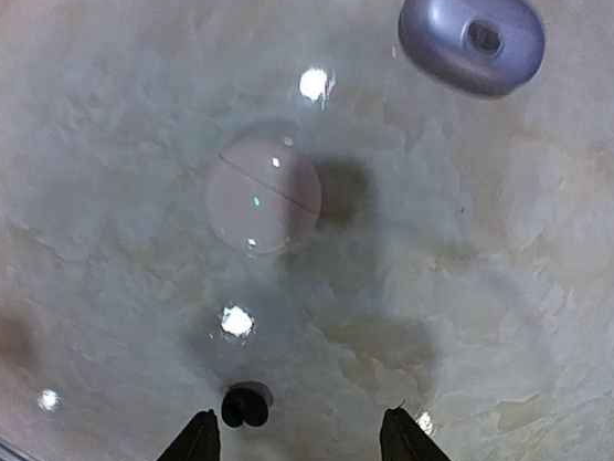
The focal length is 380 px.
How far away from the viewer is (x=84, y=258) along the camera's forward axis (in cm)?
17.7

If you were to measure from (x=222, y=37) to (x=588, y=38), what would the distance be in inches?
7.36

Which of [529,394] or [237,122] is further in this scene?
[529,394]

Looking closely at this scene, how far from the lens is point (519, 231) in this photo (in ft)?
0.548

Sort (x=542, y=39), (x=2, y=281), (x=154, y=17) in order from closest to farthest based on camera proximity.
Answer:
(x=542, y=39) < (x=154, y=17) < (x=2, y=281)

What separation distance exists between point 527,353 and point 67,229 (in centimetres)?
26.4

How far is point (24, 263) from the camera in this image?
0.180 meters

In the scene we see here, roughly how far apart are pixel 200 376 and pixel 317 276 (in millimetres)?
87

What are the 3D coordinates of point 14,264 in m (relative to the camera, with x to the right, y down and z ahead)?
(-0.177, 0.020, 0.181)

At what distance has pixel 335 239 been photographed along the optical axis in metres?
0.171

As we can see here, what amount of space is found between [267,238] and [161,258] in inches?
2.27

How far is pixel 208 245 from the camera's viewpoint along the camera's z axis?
0.173m

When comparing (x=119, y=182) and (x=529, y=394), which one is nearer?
(x=119, y=182)

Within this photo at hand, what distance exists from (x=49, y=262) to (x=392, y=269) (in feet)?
0.612

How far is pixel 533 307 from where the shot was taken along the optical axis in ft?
0.578

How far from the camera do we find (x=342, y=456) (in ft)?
0.659

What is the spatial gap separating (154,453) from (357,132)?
0.767 ft

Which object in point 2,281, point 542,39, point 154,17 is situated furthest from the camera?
point 2,281

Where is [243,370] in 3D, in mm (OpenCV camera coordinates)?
(-33, 74, 188)

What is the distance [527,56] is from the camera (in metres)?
0.124

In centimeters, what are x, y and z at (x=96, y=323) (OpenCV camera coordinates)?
(-11.9, 5.2, 18.6)

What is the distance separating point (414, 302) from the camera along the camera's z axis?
17.7 cm

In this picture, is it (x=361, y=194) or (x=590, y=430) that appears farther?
(x=590, y=430)
